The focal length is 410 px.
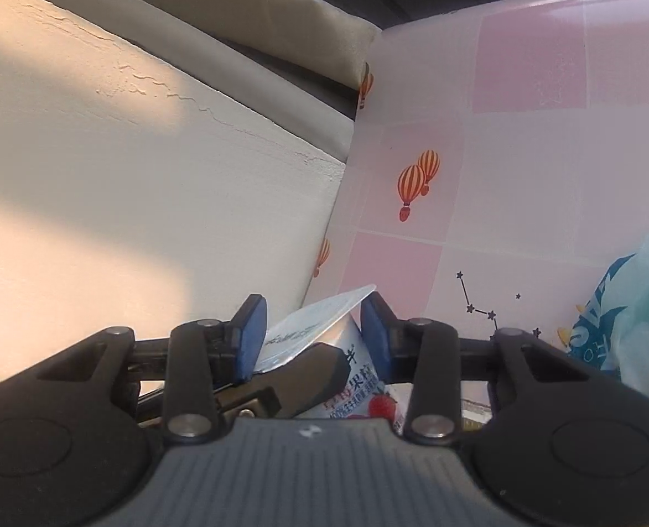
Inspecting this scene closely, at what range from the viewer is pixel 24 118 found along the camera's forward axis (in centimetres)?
22.1

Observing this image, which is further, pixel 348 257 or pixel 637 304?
pixel 348 257

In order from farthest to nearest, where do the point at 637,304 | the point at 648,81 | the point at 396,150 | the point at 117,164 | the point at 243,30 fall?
the point at 396,150
the point at 243,30
the point at 117,164
the point at 648,81
the point at 637,304

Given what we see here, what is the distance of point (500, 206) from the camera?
0.276 meters

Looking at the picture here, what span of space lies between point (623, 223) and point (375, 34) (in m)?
0.340

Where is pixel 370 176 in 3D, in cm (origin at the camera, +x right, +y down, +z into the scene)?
(4.4, -8.1, 38.2)

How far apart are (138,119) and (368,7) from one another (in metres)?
0.348

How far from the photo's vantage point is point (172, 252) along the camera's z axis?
0.324 metres

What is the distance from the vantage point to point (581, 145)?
0.233 m

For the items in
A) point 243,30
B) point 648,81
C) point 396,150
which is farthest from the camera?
point 396,150

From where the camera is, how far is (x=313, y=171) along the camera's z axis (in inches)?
15.44

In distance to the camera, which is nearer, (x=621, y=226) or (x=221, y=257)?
(x=621, y=226)

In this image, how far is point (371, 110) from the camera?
1.301 feet

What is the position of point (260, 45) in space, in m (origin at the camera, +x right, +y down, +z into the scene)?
(-0.058, -0.197, 0.336)

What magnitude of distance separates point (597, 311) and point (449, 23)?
0.301 metres

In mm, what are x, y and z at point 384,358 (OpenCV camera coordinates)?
(15, 23, 99)

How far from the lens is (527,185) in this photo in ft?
0.861

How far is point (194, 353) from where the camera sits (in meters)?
0.082

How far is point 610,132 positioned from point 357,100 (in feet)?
0.897

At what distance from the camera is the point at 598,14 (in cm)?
22.1

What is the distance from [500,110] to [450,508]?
308 millimetres

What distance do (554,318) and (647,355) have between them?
0.343 feet

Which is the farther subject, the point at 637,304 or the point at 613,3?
the point at 613,3
